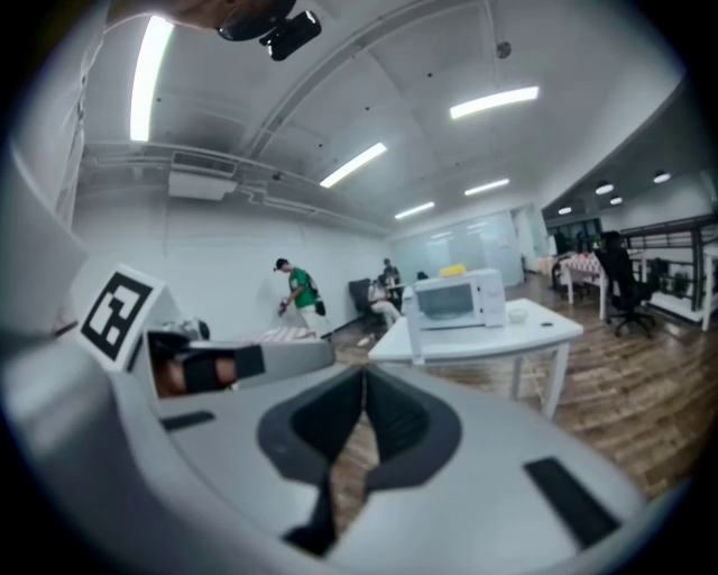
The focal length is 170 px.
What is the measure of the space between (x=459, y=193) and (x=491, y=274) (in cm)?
584.7

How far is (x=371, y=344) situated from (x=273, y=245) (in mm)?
2668

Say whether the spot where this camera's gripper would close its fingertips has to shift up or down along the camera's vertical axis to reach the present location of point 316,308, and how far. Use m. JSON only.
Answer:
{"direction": "down", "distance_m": 0.362}

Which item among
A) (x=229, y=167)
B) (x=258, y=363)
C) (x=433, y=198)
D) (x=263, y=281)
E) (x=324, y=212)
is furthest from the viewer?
(x=433, y=198)

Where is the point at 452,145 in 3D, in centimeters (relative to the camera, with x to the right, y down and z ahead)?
(212.1, -327.6, 310.5)

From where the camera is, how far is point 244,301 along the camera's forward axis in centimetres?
251.0

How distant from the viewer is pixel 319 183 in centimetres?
259.5

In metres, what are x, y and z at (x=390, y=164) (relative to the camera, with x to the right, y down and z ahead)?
(0.684, -2.984, 3.746)

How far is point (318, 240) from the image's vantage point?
158.57 inches

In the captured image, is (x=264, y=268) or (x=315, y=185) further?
(x=315, y=185)

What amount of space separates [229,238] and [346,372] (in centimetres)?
340.2

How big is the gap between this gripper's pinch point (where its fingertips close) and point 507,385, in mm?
1841

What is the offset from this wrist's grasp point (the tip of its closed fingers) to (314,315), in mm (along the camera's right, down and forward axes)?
(-778, 467, 2501)

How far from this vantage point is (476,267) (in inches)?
189.48

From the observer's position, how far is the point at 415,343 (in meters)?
0.53

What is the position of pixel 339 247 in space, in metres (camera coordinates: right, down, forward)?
(-0.681, -0.966, 4.597)

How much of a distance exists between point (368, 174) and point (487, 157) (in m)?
3.45

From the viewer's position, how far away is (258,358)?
0.09 meters

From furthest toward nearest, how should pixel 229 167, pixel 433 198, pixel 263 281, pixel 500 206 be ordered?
pixel 433 198
pixel 500 206
pixel 263 281
pixel 229 167

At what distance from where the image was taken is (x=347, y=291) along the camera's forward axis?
4538mm

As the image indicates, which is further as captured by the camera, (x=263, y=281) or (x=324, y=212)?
(x=324, y=212)

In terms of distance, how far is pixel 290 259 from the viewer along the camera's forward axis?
3.35 metres

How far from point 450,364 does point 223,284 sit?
312.9 cm

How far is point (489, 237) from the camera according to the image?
4.50 metres

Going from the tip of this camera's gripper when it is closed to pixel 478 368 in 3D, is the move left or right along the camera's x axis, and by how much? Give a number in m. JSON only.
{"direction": "right", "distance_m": 1.230}

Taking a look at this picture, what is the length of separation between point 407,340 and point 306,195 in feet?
13.30

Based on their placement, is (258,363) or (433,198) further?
(433,198)
